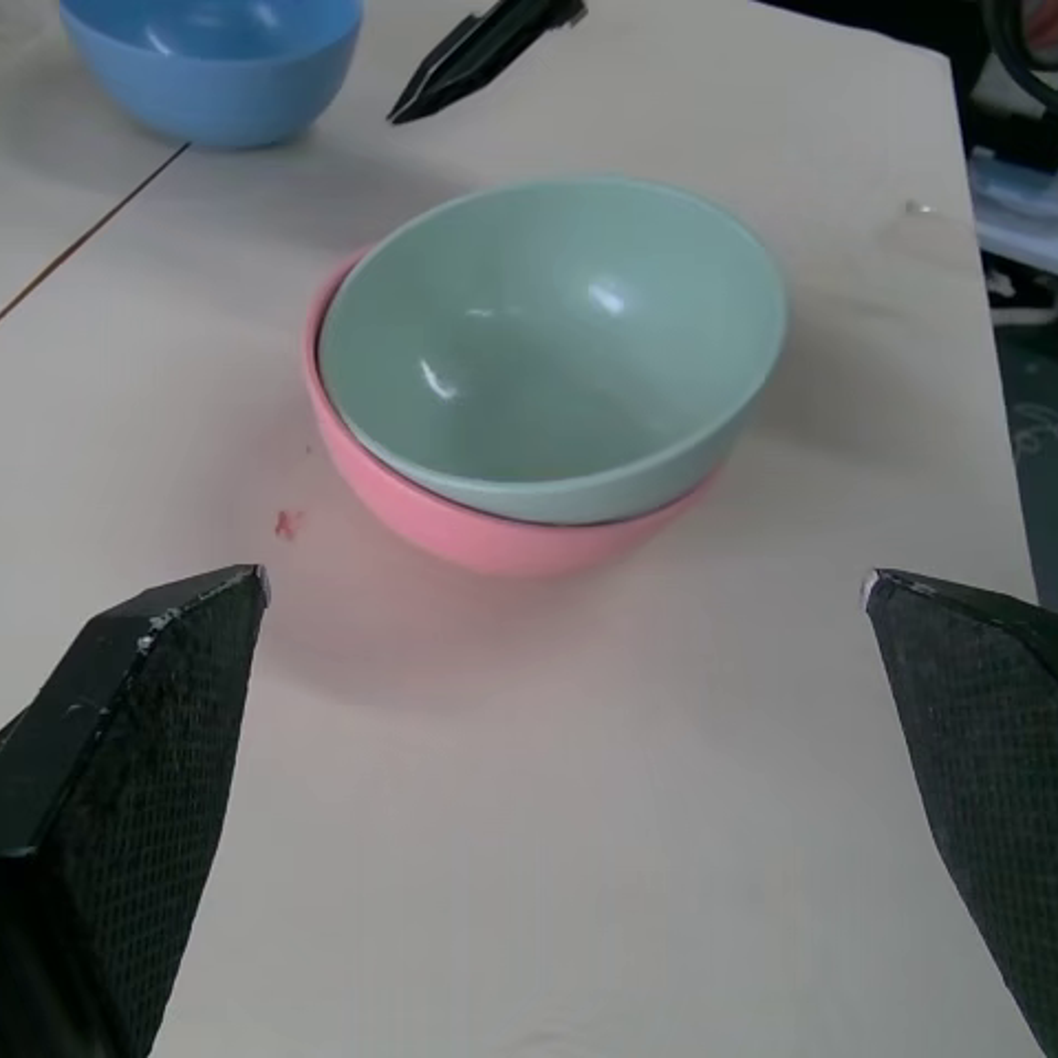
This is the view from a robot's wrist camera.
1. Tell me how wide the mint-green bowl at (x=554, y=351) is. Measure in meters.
~0.129 meters
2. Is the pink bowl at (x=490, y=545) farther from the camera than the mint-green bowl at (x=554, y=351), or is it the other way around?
the mint-green bowl
